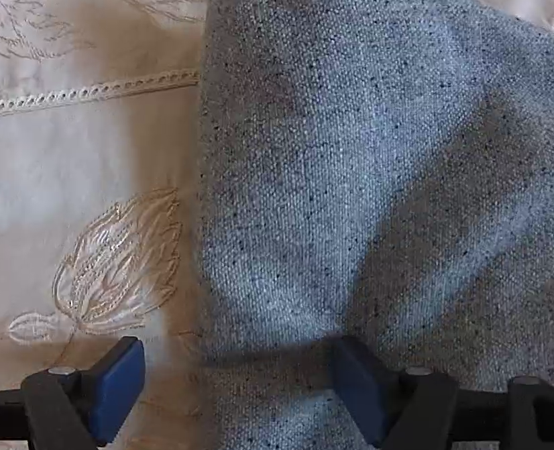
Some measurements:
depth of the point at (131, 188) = 170 millimeters
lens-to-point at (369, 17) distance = 146 millimeters
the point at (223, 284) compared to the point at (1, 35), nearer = The point at (223, 284)
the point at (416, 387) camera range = 96 millimeters
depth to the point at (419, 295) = 139 millimeters
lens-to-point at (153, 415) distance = 147 millimeters
